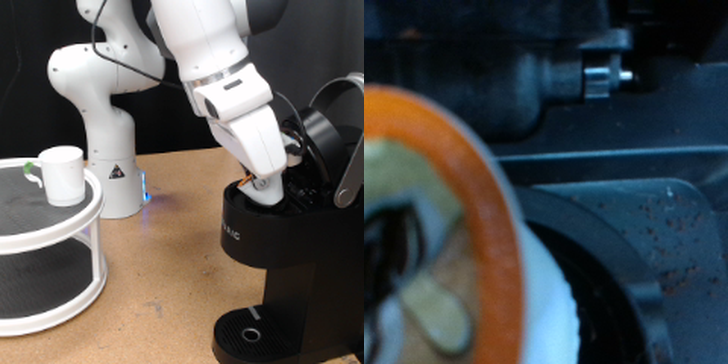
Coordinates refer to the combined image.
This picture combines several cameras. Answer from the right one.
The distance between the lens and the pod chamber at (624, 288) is 0.07 m.
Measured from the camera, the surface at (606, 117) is 0.08 m away.
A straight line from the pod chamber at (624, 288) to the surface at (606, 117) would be 0.03 m long.
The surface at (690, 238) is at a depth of 0.09 m.
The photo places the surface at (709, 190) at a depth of 0.09 m.
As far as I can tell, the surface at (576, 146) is 0.08 m from the camera.
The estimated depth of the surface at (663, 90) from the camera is 0.09 m.
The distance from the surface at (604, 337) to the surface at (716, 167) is 0.04 m.
